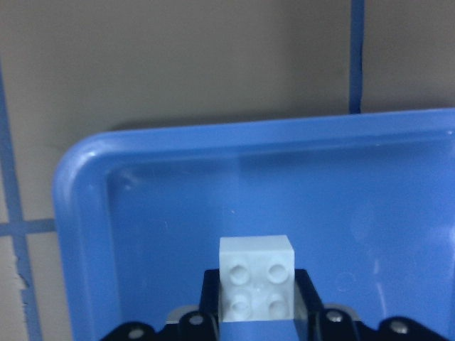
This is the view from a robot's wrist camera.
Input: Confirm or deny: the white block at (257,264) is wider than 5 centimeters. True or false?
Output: False
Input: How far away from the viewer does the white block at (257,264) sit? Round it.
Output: 14 centimeters
